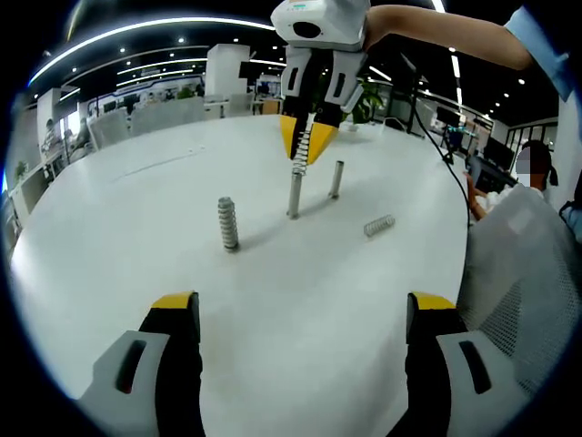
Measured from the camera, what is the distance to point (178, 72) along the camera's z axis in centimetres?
360.0

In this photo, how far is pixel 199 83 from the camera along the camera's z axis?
406.3cm

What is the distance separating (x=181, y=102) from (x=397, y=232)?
1116 millimetres

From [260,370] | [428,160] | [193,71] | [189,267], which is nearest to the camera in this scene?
[260,370]

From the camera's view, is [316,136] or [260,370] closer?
[260,370]

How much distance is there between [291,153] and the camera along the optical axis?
0.657 feet

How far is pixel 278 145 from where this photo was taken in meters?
0.53

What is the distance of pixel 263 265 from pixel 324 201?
150mm

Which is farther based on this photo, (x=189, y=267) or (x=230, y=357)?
(x=189, y=267)

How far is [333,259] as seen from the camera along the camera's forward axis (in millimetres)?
197

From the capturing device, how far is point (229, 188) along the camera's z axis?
29.8 cm

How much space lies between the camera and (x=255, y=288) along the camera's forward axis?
0.519ft

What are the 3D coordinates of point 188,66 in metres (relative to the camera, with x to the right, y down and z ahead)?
(-3.173, -4.243, 3.643)

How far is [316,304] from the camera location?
0.15 metres

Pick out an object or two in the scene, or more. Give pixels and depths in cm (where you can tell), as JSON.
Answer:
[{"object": "loose spring", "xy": [379, 225], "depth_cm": 23.5}, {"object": "mesh chair", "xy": [518, 274]}]

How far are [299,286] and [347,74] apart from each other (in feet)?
0.66

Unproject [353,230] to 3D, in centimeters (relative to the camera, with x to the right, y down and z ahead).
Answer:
(7.0, 2.3, 23.8)

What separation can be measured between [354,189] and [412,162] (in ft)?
1.39
